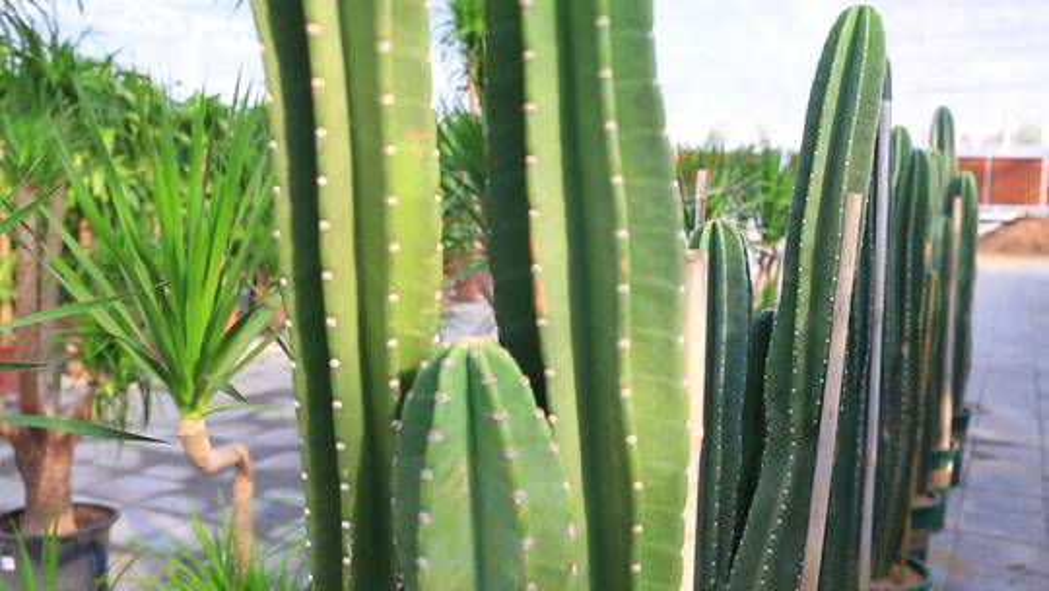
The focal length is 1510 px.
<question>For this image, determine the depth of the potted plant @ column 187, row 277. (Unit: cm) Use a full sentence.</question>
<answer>The depth of the potted plant @ column 187, row 277 is 322.8cm.</answer>
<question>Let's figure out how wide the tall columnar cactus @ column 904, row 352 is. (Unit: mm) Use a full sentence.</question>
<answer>The real-world width of the tall columnar cactus @ column 904, row 352 is close to 111mm.</answer>
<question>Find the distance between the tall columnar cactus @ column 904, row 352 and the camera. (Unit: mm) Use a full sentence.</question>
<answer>In camera coordinates, the tall columnar cactus @ column 904, row 352 has a depth of 4230mm.</answer>
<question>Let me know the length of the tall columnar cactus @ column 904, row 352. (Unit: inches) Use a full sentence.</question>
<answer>The overall length of the tall columnar cactus @ column 904, row 352 works out to 47.5in.</answer>
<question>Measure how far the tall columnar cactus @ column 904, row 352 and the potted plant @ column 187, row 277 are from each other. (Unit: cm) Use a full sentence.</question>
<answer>The vector from the tall columnar cactus @ column 904, row 352 to the potted plant @ column 187, row 277 has a length of 205.6cm.</answer>
